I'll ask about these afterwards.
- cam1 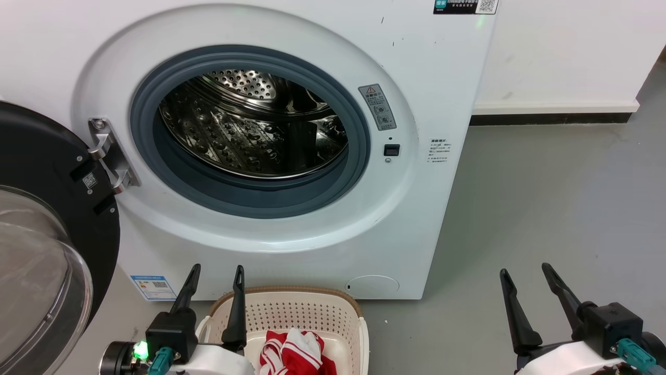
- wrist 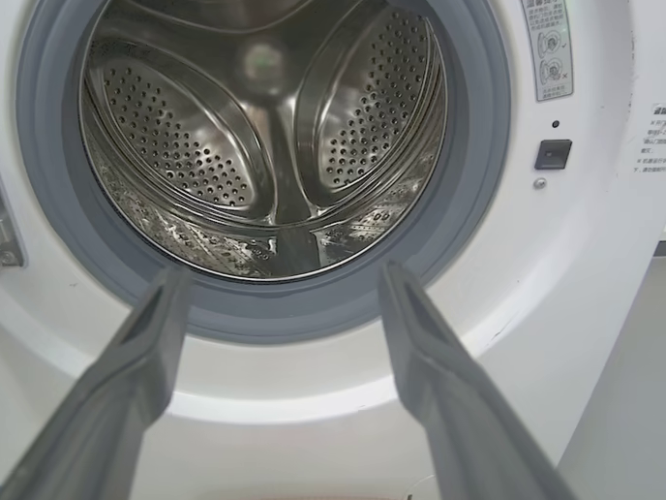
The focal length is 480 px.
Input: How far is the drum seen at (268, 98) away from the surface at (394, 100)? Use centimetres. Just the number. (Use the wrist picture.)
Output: 20.1
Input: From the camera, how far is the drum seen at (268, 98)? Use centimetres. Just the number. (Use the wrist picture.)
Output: 75.3
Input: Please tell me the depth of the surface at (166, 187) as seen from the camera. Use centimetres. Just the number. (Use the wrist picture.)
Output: 74.7
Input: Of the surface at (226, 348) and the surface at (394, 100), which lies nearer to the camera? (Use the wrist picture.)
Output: surface at (226, 348)
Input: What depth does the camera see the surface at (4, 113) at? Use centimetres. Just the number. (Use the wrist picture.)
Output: 29.8
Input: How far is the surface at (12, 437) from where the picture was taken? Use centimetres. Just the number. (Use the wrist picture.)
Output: 42.4
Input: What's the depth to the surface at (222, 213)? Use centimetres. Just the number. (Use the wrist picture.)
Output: 80.3
